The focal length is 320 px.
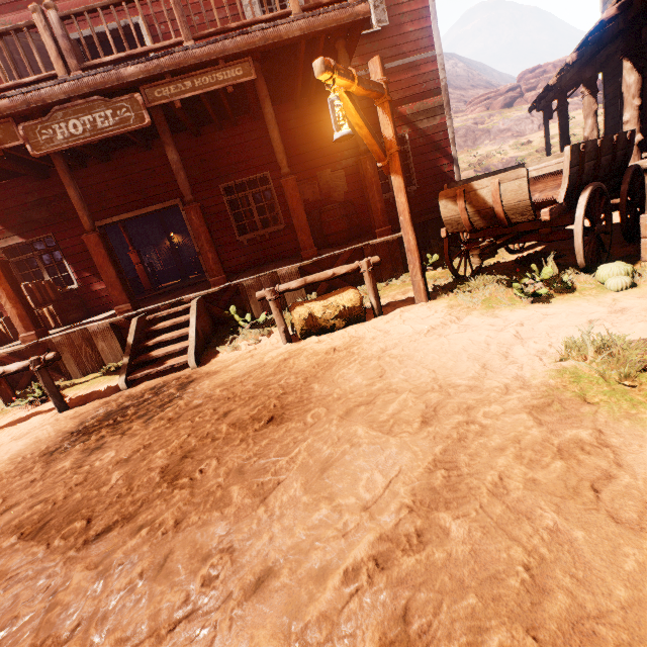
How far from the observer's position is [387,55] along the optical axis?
8.51 meters

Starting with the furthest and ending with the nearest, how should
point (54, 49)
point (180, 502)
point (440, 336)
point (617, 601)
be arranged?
1. point (54, 49)
2. point (440, 336)
3. point (180, 502)
4. point (617, 601)

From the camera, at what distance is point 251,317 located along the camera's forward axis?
688 centimetres

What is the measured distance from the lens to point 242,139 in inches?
339

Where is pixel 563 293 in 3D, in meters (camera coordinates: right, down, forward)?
(2.93, -0.36, 3.95)

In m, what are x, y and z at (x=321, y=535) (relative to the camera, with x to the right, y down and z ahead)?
(-0.01, 1.16, 1.77)

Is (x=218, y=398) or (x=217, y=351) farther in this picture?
(x=217, y=351)

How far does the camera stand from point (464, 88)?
61.0m

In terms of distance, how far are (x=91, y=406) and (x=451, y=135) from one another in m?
10.6

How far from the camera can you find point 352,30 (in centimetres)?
593

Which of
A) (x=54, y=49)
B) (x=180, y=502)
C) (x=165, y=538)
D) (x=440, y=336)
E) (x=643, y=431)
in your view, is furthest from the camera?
(x=54, y=49)

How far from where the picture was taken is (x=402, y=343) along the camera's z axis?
387 cm

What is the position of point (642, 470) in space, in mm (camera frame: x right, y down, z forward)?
(1588, 732, 1610)

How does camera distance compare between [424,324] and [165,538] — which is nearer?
[165,538]

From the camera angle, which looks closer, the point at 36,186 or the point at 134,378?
the point at 134,378

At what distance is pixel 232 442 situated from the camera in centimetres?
289

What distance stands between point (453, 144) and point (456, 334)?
313 inches

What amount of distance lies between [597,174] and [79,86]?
26.0ft

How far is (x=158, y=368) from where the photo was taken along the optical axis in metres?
5.27

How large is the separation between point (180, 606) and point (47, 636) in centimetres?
74

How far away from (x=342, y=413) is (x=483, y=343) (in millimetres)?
1663

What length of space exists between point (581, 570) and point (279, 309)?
417cm

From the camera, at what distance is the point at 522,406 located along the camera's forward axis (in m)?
2.28
